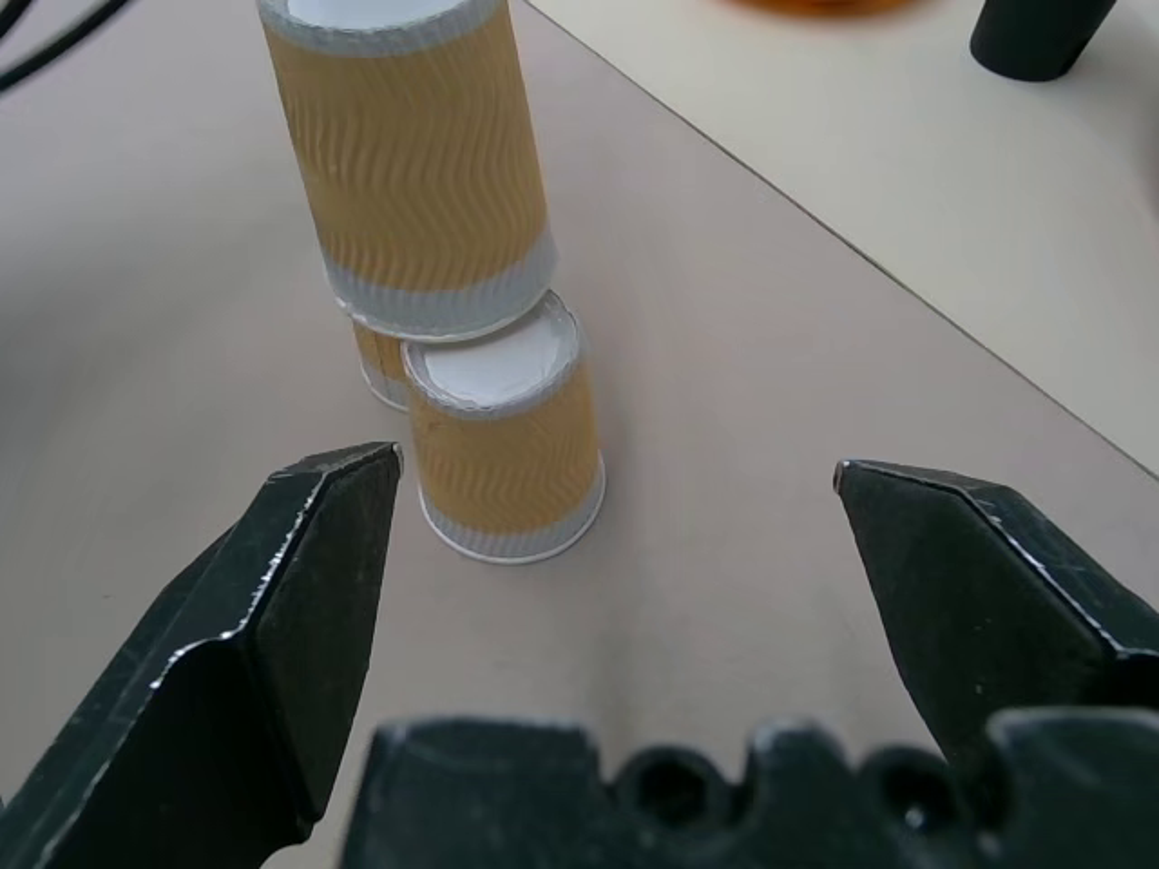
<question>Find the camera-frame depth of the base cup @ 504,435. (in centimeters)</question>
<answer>roughly 20.1 centimeters</answer>
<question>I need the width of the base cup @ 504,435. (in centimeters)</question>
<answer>roughly 5.7 centimeters</answer>
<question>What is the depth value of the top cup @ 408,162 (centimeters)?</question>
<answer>roughly 15.7 centimeters</answer>
